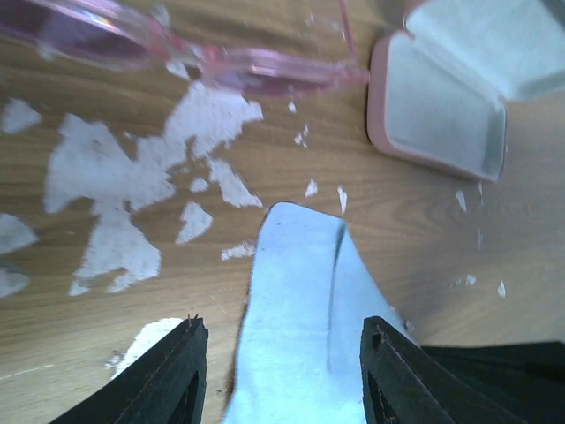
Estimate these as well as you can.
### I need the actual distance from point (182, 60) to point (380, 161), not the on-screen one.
roughly 131 millimeters

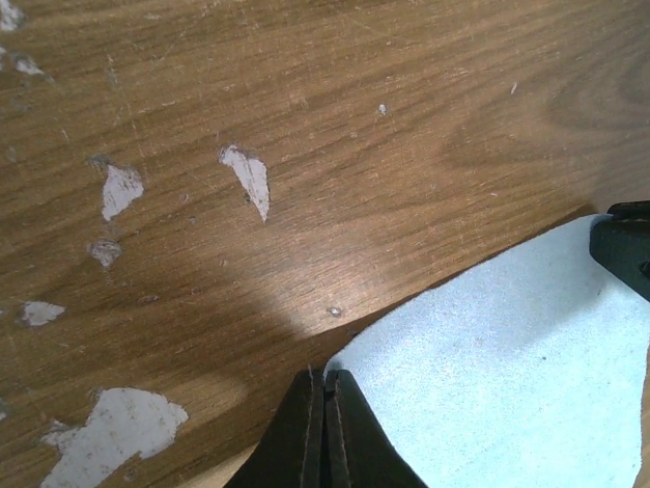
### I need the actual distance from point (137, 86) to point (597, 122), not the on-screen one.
roughly 122 millimeters

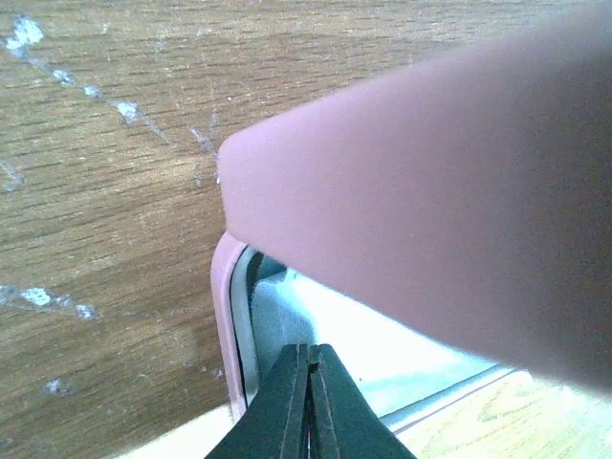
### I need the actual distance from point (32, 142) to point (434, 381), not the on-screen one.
roughly 121 millimeters

